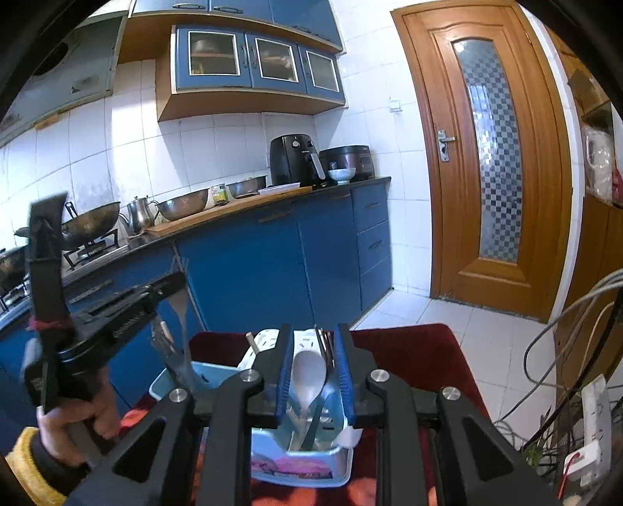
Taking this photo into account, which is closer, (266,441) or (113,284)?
(266,441)

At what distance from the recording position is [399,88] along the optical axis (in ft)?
3.409

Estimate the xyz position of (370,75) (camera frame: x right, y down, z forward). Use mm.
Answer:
(366, -1232, 1101)

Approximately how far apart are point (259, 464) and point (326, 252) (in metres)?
0.953

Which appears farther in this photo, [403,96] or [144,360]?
[403,96]

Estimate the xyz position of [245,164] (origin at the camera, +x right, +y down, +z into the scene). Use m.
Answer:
(-0.382, -0.605, 1.233)

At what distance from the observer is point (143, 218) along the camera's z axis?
0.804 meters

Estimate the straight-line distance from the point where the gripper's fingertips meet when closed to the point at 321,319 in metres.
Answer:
1.020

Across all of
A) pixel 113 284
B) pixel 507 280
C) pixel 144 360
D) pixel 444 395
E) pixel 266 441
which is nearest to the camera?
pixel 444 395

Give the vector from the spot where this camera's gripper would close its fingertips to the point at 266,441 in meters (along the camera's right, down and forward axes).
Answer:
(-0.036, 0.093, 0.015)

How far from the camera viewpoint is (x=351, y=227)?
118.5 centimetres

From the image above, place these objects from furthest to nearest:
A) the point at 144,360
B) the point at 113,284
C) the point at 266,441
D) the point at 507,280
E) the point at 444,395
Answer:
1. the point at 507,280
2. the point at 144,360
3. the point at 113,284
4. the point at 266,441
5. the point at 444,395

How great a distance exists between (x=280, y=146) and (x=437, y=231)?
100.4cm

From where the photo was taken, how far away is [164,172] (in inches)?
36.10

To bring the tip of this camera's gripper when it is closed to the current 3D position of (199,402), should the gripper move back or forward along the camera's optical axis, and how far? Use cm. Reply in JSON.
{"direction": "back", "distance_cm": 6.0}

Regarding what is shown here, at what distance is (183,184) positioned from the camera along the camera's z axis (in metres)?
1.005

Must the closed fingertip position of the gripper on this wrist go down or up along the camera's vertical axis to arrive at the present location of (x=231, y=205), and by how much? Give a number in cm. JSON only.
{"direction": "up", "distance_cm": 24.6}

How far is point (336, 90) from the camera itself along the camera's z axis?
47.73 inches

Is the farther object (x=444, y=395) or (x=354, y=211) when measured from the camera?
(x=354, y=211)

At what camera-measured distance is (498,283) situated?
3.551ft

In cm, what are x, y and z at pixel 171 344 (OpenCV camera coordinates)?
(-15.3, 8.1, 22.0)

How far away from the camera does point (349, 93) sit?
1257 millimetres

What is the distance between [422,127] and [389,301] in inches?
44.49

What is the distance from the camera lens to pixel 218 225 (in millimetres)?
684

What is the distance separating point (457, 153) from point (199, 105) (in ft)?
4.372

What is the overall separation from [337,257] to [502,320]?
1.075 meters

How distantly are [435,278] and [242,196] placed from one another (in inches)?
48.85
